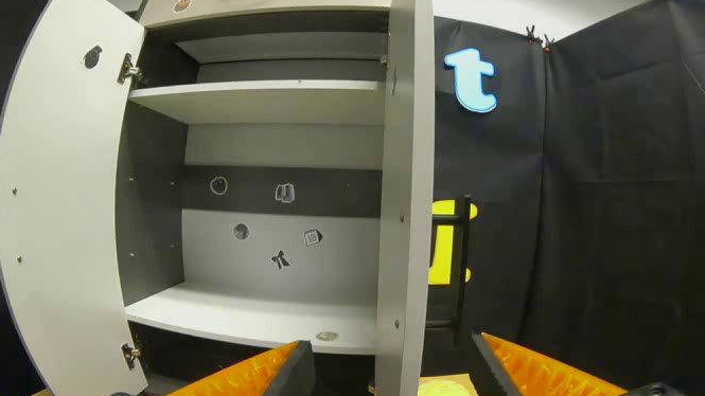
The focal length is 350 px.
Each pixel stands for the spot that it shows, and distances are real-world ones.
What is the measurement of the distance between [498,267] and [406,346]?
101.3 centimetres

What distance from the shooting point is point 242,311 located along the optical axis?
625mm

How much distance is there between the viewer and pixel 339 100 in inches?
21.81

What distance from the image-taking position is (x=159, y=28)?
49.0cm

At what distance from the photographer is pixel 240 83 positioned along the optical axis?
491 millimetres

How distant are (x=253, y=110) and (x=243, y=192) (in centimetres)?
24.0

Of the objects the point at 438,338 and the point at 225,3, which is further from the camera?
the point at 438,338

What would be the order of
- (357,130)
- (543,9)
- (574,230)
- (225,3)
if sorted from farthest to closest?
(543,9) > (574,230) > (357,130) > (225,3)

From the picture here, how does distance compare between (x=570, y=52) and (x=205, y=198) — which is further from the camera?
(x=570, y=52)

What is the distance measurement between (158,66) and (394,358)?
706 millimetres

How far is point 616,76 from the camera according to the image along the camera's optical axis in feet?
2.574

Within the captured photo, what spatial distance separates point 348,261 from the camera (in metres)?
0.782

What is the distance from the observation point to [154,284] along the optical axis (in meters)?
0.638

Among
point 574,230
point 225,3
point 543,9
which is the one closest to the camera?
point 225,3

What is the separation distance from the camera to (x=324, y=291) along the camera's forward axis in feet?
2.562

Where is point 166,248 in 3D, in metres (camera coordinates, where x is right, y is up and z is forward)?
(-0.432, -0.133, 0.701)

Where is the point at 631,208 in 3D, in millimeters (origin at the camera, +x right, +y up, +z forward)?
(792, -40, 736)

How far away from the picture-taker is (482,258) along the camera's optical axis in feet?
3.620

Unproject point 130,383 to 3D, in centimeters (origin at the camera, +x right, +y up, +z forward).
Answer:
(-43.8, -40.5, 45.9)

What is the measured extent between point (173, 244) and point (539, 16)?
78.54 inches

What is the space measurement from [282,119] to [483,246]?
0.818 metres

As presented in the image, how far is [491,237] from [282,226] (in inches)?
28.57

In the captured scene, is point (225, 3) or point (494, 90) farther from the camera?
point (494, 90)
